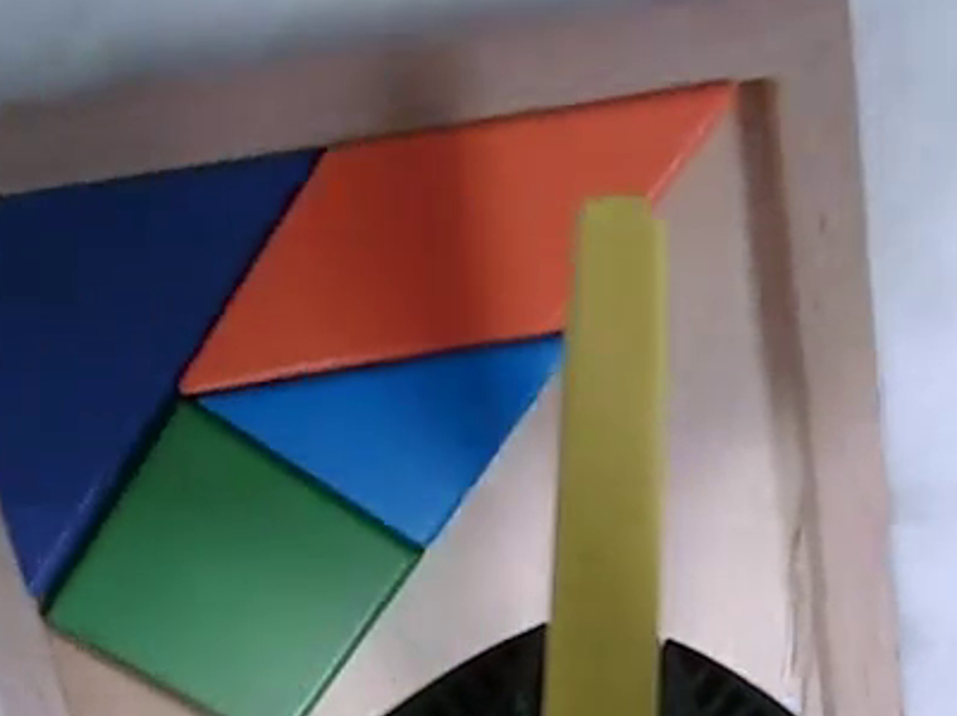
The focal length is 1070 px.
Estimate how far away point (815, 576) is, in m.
0.16
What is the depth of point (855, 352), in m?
0.15
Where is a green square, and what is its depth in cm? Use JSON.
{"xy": [235, 571], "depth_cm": 14.7}
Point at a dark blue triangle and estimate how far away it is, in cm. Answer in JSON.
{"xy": [68, 344], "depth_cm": 13.8}
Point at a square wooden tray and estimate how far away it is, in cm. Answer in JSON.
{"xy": [817, 273], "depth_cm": 14.6}
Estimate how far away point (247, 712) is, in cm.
15.5
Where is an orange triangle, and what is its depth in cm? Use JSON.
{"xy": [449, 237], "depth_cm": 13.7}
